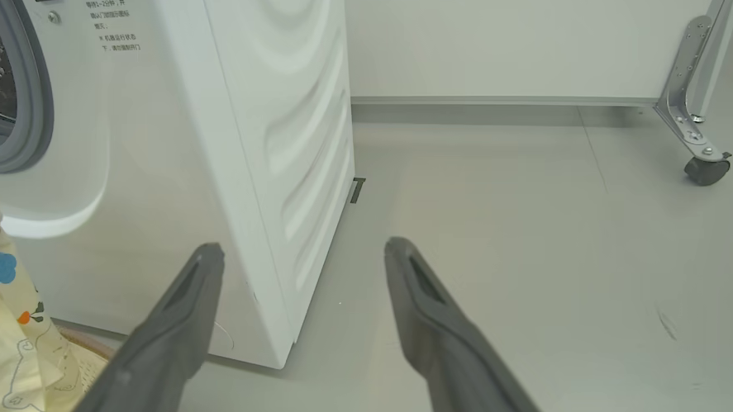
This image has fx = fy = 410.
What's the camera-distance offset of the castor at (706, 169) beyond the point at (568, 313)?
The distance from the camera to the castor at (706, 169) exceeds that to the point at (568, 313) by 7.0 inches.

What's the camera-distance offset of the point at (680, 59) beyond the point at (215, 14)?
The distance from the camera to the point at (680, 59) exceeds that to the point at (215, 14) by 22.7 inches.

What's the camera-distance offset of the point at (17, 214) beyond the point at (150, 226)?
The distance from the camera to the point at (17, 214) exceeds that to the point at (150, 226) by 2.5 inches.

